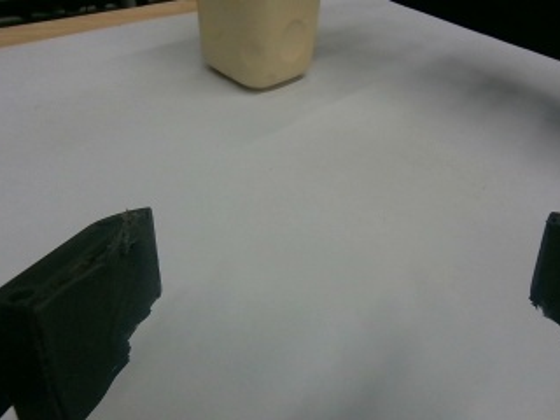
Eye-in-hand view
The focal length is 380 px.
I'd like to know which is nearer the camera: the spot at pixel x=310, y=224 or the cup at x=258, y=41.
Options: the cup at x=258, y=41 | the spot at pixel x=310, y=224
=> the spot at pixel x=310, y=224
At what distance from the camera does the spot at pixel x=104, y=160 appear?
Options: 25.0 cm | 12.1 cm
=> 25.0 cm
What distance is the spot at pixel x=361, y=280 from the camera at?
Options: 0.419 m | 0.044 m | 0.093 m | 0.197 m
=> 0.197 m
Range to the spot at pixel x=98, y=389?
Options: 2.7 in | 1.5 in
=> 2.7 in
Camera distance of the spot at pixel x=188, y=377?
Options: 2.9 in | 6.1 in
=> 6.1 in
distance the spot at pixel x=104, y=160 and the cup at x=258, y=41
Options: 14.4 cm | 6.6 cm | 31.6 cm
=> 14.4 cm
